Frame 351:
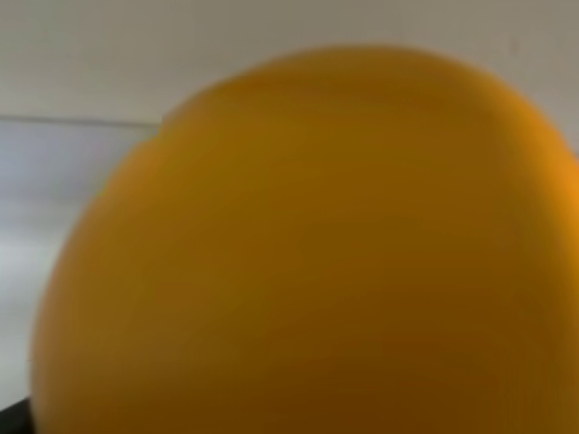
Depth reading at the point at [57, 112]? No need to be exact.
243 millimetres
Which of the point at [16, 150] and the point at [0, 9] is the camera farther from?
the point at [16, 150]
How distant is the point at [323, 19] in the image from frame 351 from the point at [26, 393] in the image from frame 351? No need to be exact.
146 millimetres
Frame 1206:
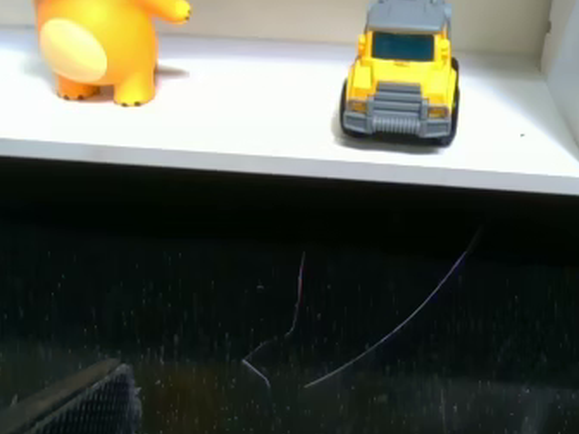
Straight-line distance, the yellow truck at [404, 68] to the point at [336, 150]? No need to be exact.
57 millimetres
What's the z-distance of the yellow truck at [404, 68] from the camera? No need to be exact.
280 millimetres
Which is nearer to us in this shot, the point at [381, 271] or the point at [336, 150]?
the point at [336, 150]
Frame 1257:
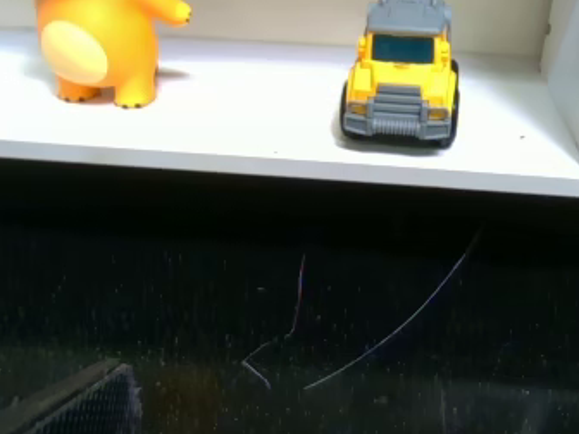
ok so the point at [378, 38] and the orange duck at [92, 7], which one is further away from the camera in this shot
the orange duck at [92, 7]
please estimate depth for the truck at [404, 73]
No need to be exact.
280 millimetres
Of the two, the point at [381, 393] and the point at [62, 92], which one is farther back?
the point at [62, 92]
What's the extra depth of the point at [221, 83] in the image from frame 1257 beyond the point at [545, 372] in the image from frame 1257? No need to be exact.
109 millimetres
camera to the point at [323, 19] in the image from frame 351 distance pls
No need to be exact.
181 millimetres
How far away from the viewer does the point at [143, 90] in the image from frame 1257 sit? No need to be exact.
362 millimetres
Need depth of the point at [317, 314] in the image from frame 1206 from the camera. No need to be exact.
331 millimetres
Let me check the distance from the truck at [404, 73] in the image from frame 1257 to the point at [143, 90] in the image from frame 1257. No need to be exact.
168 millimetres
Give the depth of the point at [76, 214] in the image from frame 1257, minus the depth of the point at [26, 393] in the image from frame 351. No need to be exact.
258 millimetres
